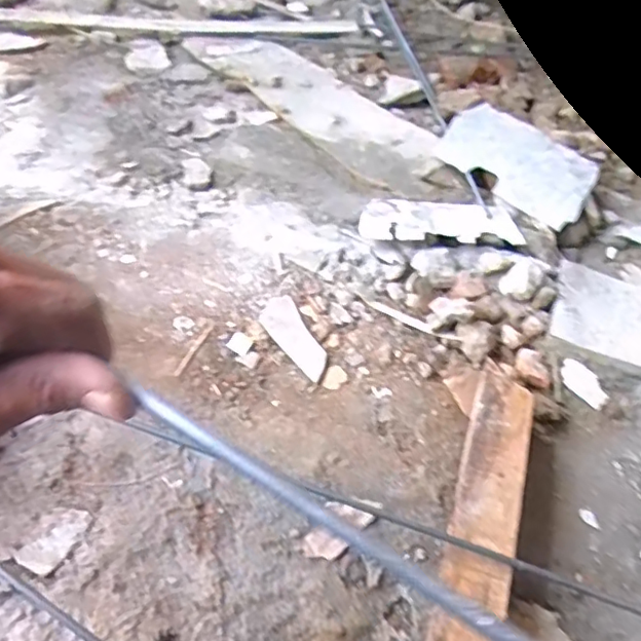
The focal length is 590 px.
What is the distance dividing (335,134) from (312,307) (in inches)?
14.25

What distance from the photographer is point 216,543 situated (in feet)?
1.840

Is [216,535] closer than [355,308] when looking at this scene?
Yes

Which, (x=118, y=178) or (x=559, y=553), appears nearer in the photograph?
(x=559, y=553)

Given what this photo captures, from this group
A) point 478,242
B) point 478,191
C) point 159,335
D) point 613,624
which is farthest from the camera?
point 478,191

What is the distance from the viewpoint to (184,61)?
43.66 inches

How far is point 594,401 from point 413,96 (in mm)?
634

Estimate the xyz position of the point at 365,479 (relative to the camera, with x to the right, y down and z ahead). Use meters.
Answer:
(0.046, 0.163, 0.607)

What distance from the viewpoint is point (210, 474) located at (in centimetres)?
59.2

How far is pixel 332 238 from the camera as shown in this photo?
2.663 feet

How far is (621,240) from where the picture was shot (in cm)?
87.6

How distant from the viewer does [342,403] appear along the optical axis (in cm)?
66.2

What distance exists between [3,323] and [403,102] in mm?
969

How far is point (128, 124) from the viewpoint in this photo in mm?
966

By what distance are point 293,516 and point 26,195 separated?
24.06 inches

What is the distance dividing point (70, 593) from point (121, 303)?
1.089 feet

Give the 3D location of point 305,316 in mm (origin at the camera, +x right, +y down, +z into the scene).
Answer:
(-18, -4, 732)

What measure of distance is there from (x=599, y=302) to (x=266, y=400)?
45.2cm

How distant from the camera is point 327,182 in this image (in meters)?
0.885

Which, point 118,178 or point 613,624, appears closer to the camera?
point 613,624

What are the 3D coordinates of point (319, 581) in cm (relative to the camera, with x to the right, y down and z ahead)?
(0.0, 24.1, 54.4)

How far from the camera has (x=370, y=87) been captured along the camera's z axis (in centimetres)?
107.6

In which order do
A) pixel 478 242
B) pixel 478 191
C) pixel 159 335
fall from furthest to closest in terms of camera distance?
pixel 478 191 → pixel 478 242 → pixel 159 335
